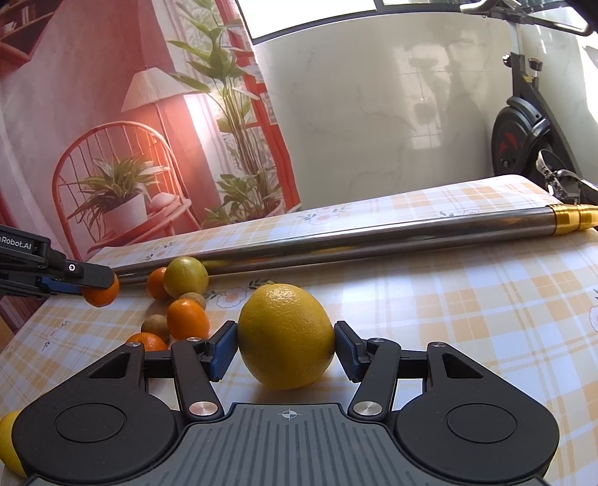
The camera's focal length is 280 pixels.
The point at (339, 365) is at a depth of 166 millimeters.
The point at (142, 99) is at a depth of 667 millimeters.
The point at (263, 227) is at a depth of 392 millimeters.
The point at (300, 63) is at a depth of 1019 millimeters.
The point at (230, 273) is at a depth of 292 millimeters.
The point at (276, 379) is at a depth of 121 millimeters.
